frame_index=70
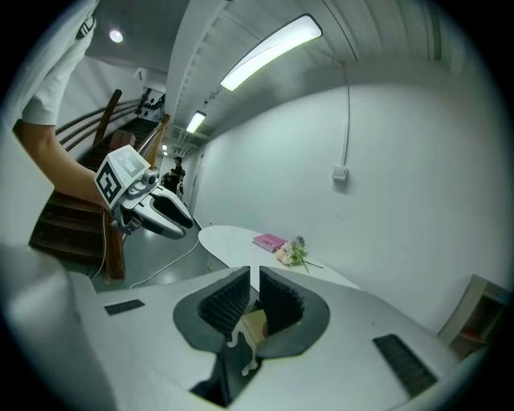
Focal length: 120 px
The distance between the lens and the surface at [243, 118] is 67 in.
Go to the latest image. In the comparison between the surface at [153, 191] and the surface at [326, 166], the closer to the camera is the surface at [153, 191].
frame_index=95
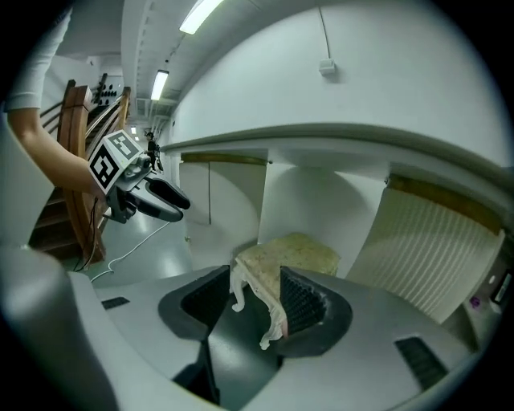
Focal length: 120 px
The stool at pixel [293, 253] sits 16 in from the camera.
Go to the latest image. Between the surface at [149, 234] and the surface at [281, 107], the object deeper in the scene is the surface at [149, 234].
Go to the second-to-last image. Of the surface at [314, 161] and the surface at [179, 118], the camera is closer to the surface at [314, 161].
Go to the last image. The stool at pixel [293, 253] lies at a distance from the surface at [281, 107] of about 31 in.
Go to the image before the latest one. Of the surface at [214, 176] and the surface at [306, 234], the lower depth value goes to the surface at [306, 234].
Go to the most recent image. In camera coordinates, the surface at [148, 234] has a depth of 38 in.
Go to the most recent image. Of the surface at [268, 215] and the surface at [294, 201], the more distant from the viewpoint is the surface at [268, 215].
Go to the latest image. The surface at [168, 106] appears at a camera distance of 92 in.
